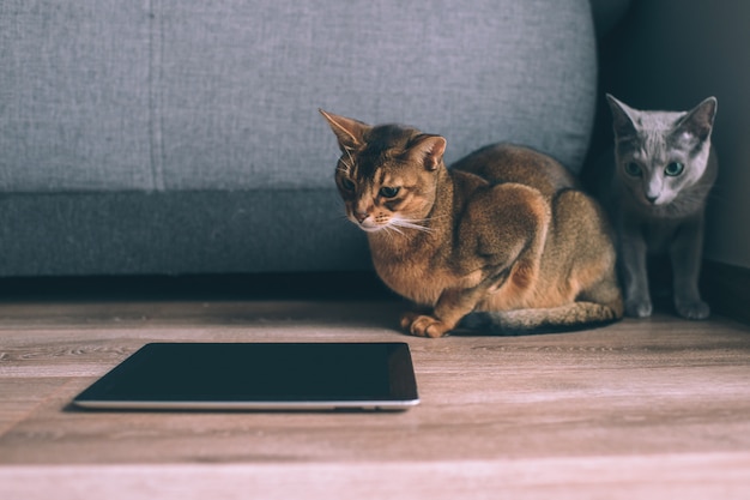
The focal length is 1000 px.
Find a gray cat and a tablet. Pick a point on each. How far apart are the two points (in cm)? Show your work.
Gray cat: at (661, 198), depth ≈ 92.4 cm
Tablet: at (258, 377), depth ≈ 75.2 cm
Offset across the image ≈ 38.1 cm
Depth offset = 92.4 − 75.2 = 17.2 cm
Distance = √(offset across the image² + depth offset²) = √(38.1² + 17.2²) = 41.8 cm
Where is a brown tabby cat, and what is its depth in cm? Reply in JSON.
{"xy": [477, 233], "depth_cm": 87.3}
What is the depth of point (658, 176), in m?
0.922
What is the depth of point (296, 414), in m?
0.700
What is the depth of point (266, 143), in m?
0.979
